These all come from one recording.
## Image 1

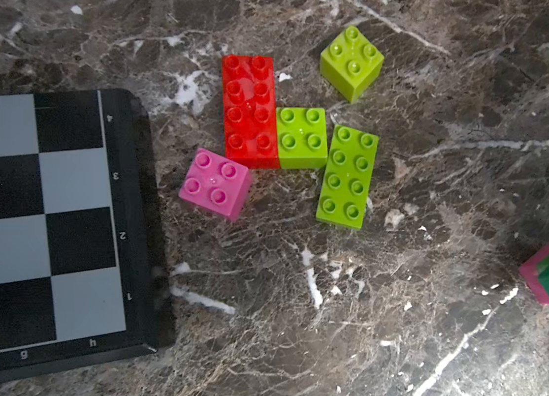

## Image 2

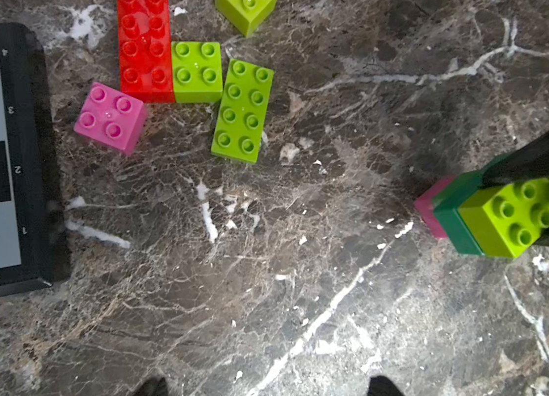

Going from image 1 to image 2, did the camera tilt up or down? down
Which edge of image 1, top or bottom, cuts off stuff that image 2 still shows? bottom
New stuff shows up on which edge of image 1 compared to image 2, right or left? left
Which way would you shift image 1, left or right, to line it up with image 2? left
